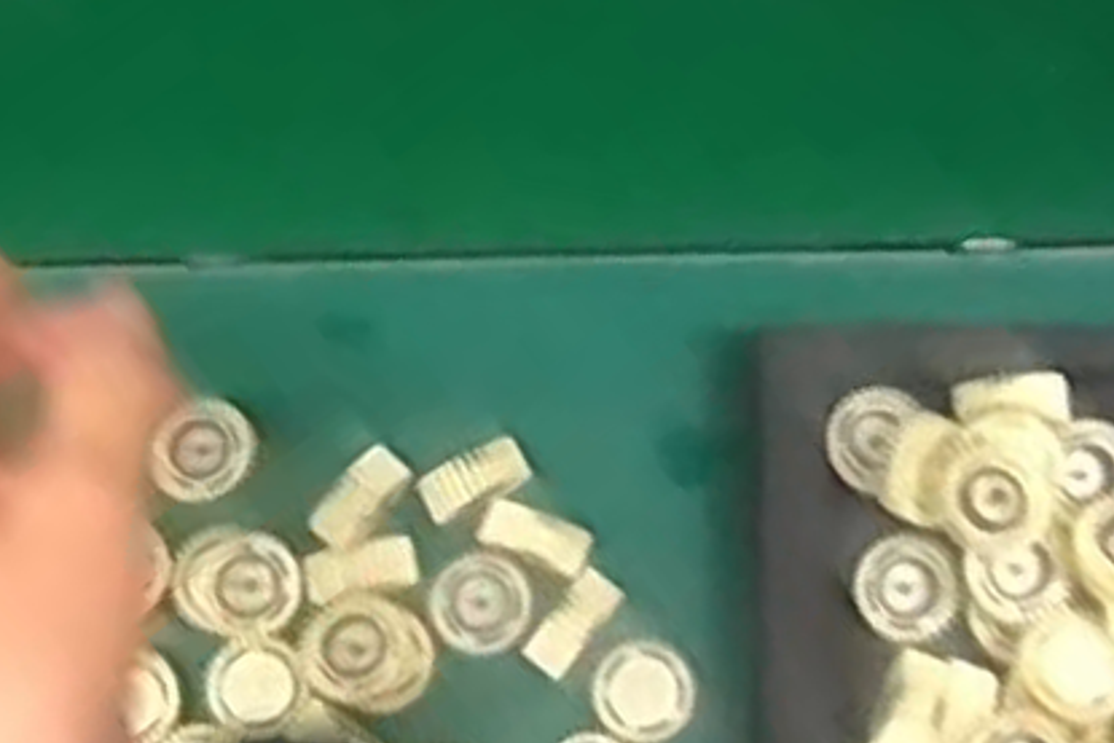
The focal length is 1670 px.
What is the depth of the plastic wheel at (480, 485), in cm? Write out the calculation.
Edge pixels: (423, 505), (524, 454)
Actual size: about 3.2 cm
Size in the image = sqrt((524 - 423)^2 + (505 - 454)^2) = 113 px
Depth = focal length * actual size / size in the image = 1670 * 3.2 / 113 = 47.3 cm
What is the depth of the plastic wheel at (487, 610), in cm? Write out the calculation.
Edge pixels: (426, 603), (535, 603)
Actual size: about 3.1 cm
Size in the image = 535 - 426 = 109 px
Depth = focal length * actual size / size in the image = 1670 * 3.1 / 109 = 47.5 cm
